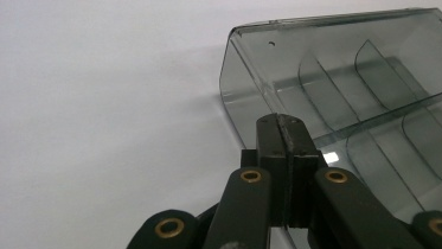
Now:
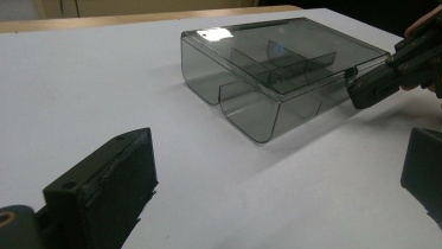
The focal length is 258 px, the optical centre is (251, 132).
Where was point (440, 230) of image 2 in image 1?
out of view
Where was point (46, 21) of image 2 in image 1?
out of view
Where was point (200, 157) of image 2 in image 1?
hidden
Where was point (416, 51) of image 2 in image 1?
out of view
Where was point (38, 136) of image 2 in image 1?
[162, 125]
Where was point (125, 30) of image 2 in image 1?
out of view
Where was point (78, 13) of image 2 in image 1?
out of view
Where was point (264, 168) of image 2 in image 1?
hidden
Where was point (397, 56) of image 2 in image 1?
out of view
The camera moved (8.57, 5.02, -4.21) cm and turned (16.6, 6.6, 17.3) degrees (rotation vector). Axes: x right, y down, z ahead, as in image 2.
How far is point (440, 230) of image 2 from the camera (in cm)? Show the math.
In image 1: out of view, so can't triangulate
Depth ≈ 16.4 cm
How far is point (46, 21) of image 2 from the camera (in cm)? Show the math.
In image 1: out of view, so can't triangulate
Depth ≈ 36.8 cm
